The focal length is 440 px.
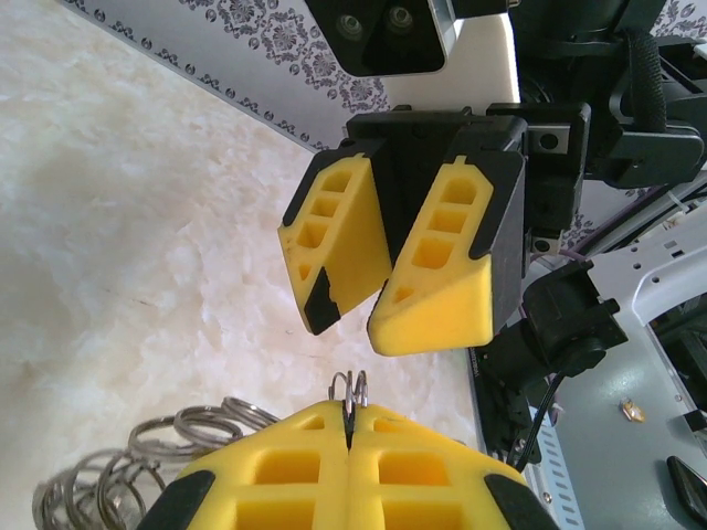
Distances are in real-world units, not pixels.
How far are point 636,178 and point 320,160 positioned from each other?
167 mm

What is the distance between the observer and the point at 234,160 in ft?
1.52

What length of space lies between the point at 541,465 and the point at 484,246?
41.2cm

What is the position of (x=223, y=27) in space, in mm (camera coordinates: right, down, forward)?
(-156, -307, 548)

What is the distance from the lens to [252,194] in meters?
0.44

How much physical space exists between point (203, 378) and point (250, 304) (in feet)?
0.26

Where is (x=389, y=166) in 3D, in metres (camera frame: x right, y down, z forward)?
(0.017, -0.040, 0.170)

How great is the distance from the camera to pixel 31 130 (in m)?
0.34

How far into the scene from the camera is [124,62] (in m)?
0.46

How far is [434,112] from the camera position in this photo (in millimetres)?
167

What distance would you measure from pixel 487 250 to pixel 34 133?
14.80 inches

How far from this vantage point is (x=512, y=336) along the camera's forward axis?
1.457 feet

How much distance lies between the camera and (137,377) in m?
0.27

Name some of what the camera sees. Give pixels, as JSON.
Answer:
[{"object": "small wire ring", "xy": [351, 389]}]

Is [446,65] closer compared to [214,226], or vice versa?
[446,65]

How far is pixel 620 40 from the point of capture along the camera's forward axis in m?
0.19

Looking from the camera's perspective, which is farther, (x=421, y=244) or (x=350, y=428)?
(x=421, y=244)

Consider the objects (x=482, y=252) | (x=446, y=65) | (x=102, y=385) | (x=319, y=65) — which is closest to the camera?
(x=482, y=252)
